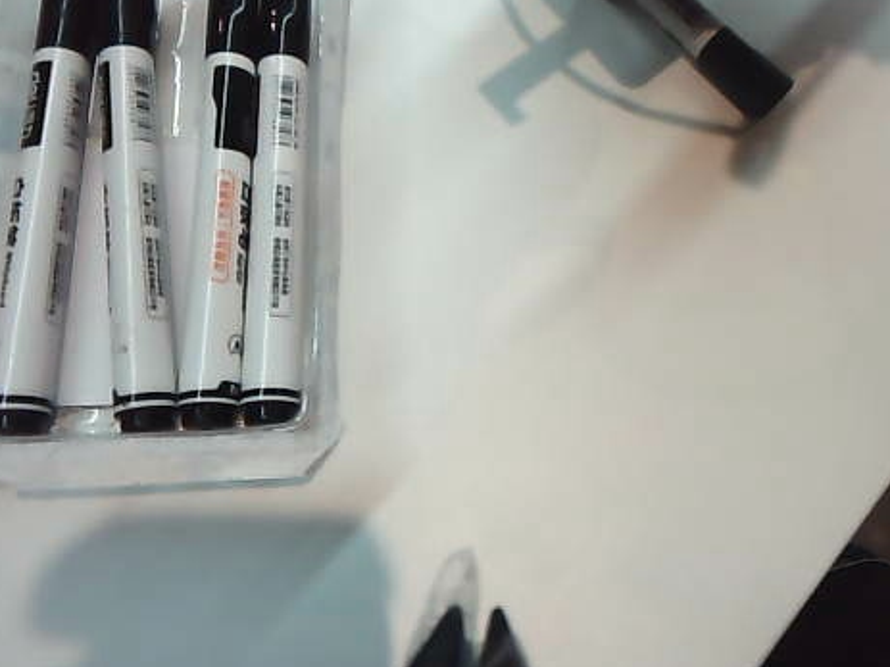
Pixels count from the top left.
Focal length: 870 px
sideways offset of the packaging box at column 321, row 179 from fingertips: Left by 6.1 centimeters
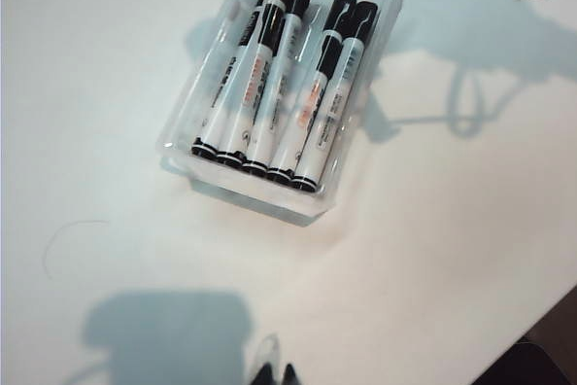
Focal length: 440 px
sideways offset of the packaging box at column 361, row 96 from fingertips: Right by 3.6 centimeters
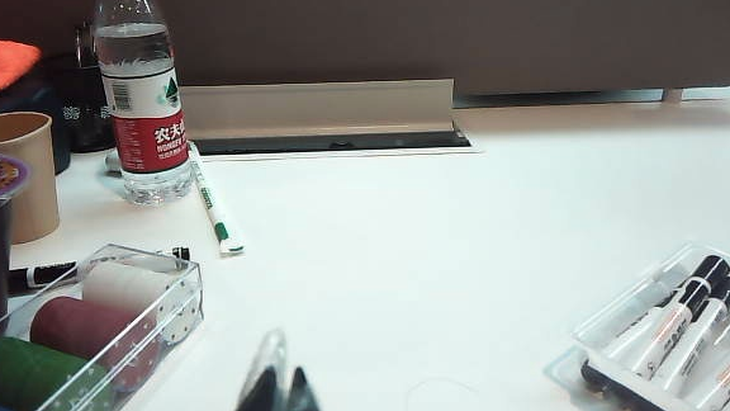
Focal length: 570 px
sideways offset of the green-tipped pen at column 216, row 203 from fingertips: Left by 10.5 centimeters
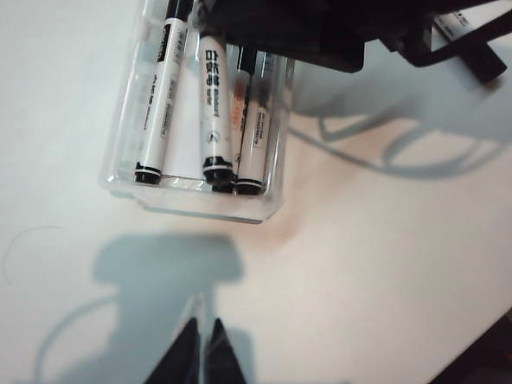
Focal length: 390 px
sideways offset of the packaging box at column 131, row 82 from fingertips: Left by 6.7 centimeters
